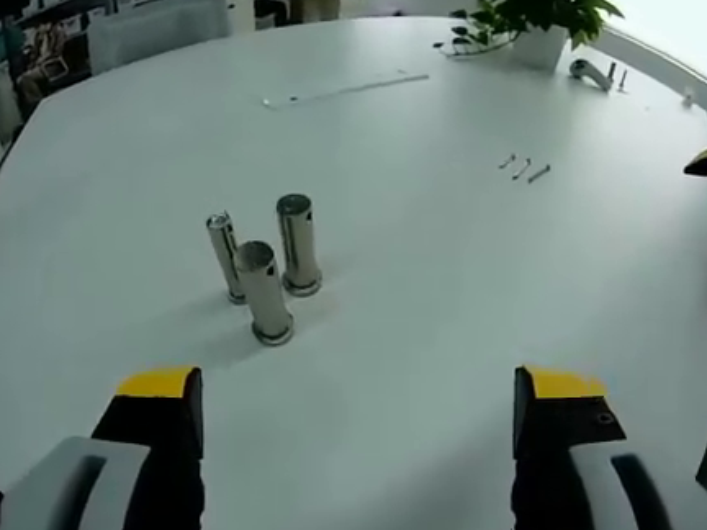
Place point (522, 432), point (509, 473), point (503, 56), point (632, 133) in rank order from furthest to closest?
point (503, 56), point (632, 133), point (509, 473), point (522, 432)

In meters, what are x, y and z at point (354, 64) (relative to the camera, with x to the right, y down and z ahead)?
(0.002, -0.363, 0.553)

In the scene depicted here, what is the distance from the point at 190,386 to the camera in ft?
0.303

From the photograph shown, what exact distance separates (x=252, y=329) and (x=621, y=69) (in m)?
1.655

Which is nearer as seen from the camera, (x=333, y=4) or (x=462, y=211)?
(x=462, y=211)

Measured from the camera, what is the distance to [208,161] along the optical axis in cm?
32.3

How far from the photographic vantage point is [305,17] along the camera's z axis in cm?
285.6

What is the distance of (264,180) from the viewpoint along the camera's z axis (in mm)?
303

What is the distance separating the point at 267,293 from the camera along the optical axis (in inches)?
6.50

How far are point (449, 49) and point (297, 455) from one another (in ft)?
2.775

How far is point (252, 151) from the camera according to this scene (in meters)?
0.337

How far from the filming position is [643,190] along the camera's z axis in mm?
327

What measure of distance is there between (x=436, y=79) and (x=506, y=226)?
0.378 meters

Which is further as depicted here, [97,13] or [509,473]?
[97,13]

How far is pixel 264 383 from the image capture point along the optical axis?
0.588ft

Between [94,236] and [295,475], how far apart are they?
0.842ft

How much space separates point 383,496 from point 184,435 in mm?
112

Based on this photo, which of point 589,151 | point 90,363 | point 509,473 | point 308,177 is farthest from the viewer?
point 589,151

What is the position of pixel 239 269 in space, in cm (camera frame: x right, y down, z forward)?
(-5.2, 0.3, 15.3)

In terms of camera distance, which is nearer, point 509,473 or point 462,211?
point 509,473

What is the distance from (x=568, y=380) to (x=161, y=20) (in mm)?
1097

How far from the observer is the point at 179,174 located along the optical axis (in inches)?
12.14

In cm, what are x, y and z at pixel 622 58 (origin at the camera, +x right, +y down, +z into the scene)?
(177.2, -126.1, 141.6)
